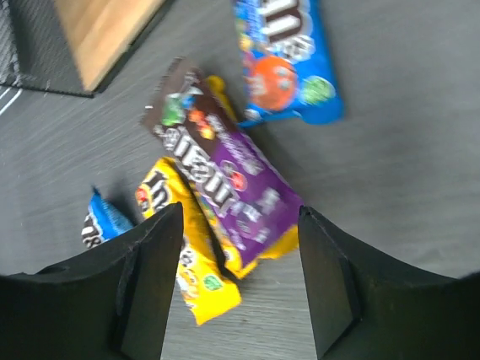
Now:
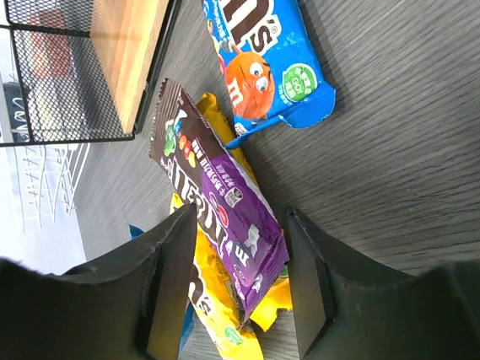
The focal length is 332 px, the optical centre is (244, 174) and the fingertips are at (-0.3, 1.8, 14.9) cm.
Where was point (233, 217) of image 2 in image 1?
[251, 182]
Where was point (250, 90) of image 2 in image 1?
[273, 87]
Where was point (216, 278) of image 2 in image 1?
[197, 236]
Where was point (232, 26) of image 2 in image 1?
[266, 32]
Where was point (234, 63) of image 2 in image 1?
[262, 62]
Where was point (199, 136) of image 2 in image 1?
[217, 113]
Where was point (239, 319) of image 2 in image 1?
[219, 268]
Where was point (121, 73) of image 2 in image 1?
[95, 29]
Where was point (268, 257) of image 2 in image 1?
[282, 215]
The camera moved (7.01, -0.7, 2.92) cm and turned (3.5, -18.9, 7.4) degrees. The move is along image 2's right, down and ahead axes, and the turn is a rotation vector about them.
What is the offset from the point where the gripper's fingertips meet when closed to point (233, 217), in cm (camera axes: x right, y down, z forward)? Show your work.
In image 1: (251, 182)
Lens distortion: small
Without the rotation = (251, 182) rotated by (-3.5, 18.9, -7.4) degrees = (368, 195)
Shift in x = 368 − 233 = 135 px
Pixels from centre = 368 − 244 = 124 px
Depth = (focal length × move right − pixels from centre × move ahead) ÷ shift = (332 × 7.01 − 124 × 2.92) ÷ 135 = (2327.32 − 362.08) ÷ 135 = 1965.24 ÷ 135 = 14.6 cm
Right of the camera = (x − centre x) × depth ÷ focal length = (233 − 244) × 14.6 ÷ 332 = -0.5 cm
Down from the camera = (y − centre y) × depth ÷ focal length = (217 − 174) × 14.6 ÷ 332 = 1.9 cm
From the fingertips = (right, down, depth) − fingertips = (-0.5, 1.9, 14.6) − (-0.3, 1.8, 14.9) = (-0.2, 0.1, -0.3) cm
Between the fingers? yes
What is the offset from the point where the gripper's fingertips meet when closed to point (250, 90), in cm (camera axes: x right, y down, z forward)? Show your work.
In image 1: (273, 87)
Lens distortion: small
Without the rotation = (273, 87) rotated by (-3.5, 18.9, -7.4) degrees = (378, 92)
Shift in x = 378 − 250 = 128 px
Pixels from centre = 378 − 244 = 134 px
Depth = (focal length × move right − pixels from centre × move ahead) ÷ shift = (332 × 7.01 − 134 × 2.92) ÷ 128 = (2327.32 − 391.28) ÷ 128 = 1936.04 ÷ 128 = 15.1 cm
Right of the camera = (x − centre x) × depth ÷ focal length = (250 − 244) × 15.1 ÷ 332 = 0.3 cm
Down from the camera = (y − centre y) × depth ÷ focal length = (90 − 174) × 15.1 ÷ 332 = -3.8 cm
From the fingertips = (right, down, depth) − fingertips = (0.3, -3.8, 15.1) − (-0.3, 1.8, 14.9) = (0.6, -5.6, 0.2) cm
Between the fingers? no
